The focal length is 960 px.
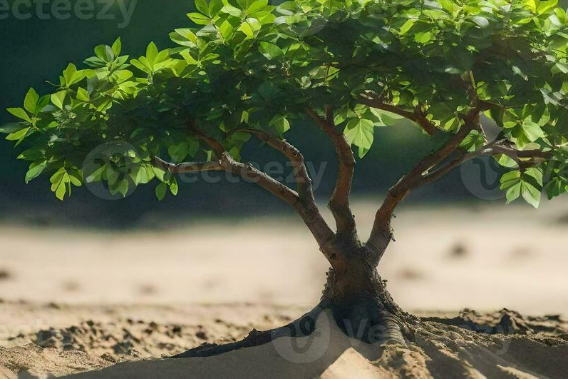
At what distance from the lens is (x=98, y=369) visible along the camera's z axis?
4666 mm

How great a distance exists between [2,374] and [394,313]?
2017 millimetres

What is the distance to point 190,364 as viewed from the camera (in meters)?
4.65

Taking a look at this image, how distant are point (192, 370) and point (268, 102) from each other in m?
1.32

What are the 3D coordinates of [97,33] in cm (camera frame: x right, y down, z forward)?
(-282, -237, 1490)

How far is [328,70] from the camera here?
463 cm

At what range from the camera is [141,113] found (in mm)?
4601

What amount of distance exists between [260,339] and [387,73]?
5.41 ft

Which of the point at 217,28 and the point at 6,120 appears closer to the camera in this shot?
the point at 217,28

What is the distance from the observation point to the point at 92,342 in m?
6.14

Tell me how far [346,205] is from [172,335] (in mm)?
2028

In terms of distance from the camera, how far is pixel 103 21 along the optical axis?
49.9 feet

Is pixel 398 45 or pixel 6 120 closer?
pixel 398 45

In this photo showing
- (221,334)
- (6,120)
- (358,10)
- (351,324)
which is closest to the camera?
(358,10)

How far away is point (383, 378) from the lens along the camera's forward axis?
4526mm

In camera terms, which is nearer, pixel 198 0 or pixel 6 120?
pixel 198 0

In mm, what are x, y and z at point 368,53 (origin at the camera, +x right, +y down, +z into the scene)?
(375, -607, 4279)

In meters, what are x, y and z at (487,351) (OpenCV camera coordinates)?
(1.07, 0.85, 4.98)

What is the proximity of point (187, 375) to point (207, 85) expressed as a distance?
136 centimetres

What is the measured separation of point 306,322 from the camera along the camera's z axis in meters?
5.10

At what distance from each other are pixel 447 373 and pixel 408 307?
311 cm

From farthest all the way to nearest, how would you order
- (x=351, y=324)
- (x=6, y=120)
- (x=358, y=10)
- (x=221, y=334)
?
1. (x=6, y=120)
2. (x=221, y=334)
3. (x=351, y=324)
4. (x=358, y=10)

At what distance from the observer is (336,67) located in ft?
14.8
